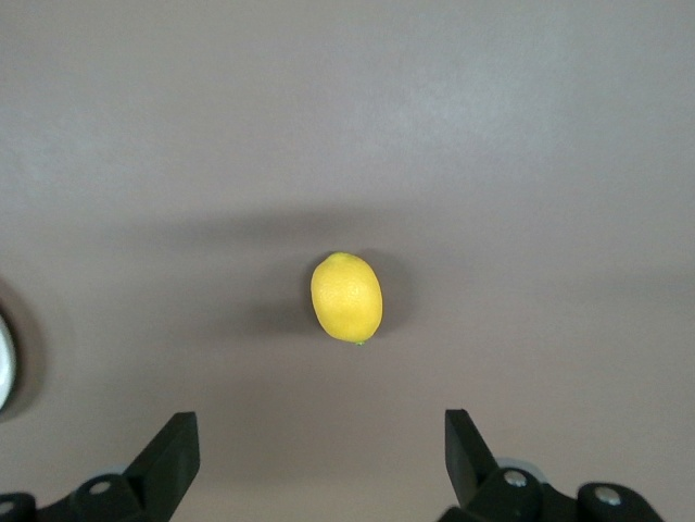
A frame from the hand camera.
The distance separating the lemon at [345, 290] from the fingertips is 21 centimetres.
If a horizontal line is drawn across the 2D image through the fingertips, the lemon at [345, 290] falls above it.
